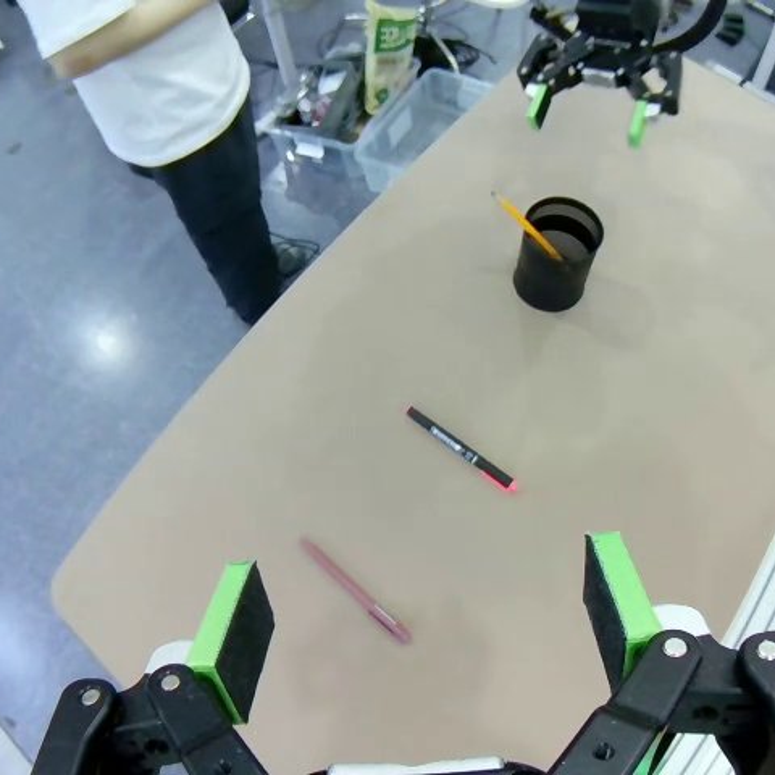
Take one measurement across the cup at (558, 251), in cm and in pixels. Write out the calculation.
Actual size ~ 12.4 cm
Opposite edges: (547, 310), (569, 199)
Size in the image = sqrt((569 - 547)**2 + (310 - 199)**2) = 113 px
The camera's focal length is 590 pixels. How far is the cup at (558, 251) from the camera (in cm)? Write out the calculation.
Depth = focal length * actual size / size in the image = 590 * 12.4 / 113 = 64.7 cm
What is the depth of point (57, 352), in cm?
175.1
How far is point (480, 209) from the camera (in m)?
0.697
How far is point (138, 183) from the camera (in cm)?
202.2
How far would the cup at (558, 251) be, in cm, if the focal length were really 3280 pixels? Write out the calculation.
Depth = focal length * actual size / size in the image = 3280 * 12.4 / 113 = 359.9 cm
